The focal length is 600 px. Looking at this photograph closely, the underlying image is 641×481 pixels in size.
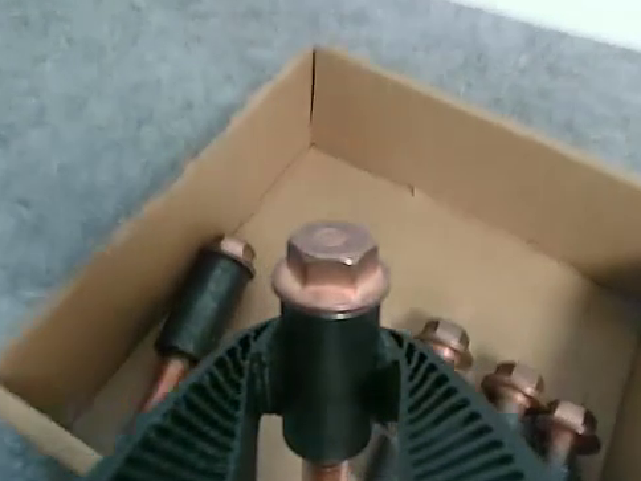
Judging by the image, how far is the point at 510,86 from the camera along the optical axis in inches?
11.32

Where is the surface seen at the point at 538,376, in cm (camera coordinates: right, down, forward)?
(6.8, 4.3, 18.5)

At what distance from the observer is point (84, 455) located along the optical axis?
0.451 feet

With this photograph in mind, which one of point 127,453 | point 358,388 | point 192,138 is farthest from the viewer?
point 192,138

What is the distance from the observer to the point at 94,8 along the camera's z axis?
0.306 meters

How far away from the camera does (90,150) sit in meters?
0.254

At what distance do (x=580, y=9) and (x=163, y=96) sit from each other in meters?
0.218

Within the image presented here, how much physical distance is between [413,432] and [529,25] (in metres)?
0.284

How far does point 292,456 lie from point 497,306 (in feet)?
0.292

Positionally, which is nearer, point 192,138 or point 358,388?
point 358,388

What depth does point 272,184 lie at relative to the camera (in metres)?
0.243

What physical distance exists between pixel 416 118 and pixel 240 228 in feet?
0.257

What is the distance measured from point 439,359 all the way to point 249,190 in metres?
0.135

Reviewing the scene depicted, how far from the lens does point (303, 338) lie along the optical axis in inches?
4.10

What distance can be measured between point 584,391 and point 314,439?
12.3cm

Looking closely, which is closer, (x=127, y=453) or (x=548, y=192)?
(x=127, y=453)

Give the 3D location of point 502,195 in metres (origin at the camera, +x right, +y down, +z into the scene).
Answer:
(0.067, -0.017, 0.215)

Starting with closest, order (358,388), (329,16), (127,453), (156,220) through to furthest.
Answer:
(127,453)
(358,388)
(156,220)
(329,16)

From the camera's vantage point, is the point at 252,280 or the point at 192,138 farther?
the point at 192,138

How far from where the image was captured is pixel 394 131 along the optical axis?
0.731ft

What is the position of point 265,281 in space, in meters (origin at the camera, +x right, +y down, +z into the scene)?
(-0.020, 0.015, 0.218)

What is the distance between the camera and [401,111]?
21.4 cm

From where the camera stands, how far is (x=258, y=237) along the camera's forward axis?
0.229 metres
